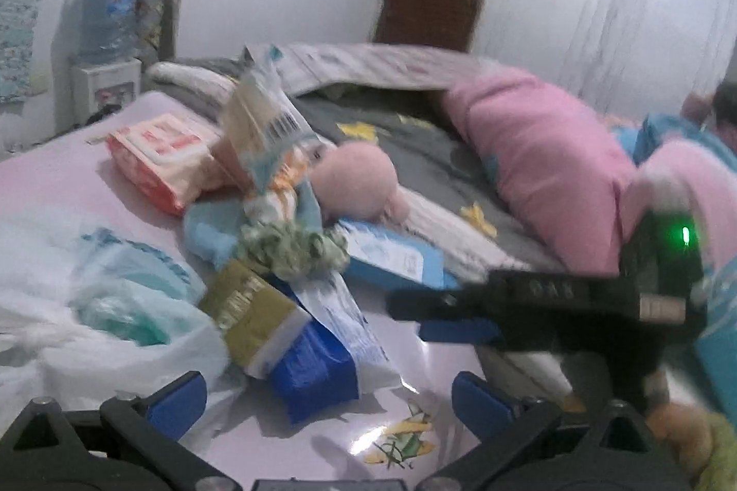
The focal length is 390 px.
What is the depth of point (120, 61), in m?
1.269
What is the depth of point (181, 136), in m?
0.424
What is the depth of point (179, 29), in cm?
149.4
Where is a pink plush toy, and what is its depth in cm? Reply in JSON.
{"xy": [357, 182], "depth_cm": 37.7}
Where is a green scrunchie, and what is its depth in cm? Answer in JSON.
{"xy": [295, 246], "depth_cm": 26.8}
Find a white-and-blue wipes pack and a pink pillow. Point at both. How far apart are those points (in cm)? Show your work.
White-and-blue wipes pack: at (326, 346), depth ≈ 25.5 cm
Pink pillow: at (542, 161), depth ≈ 44.4 cm
Offset across the image ≈ 35.7 cm
Depth offset = 44.4 − 25.5 = 18.9 cm
Straight-line distance = √(offset across the image² + depth offset²) = √(35.7² + 18.9²) = 40.4 cm
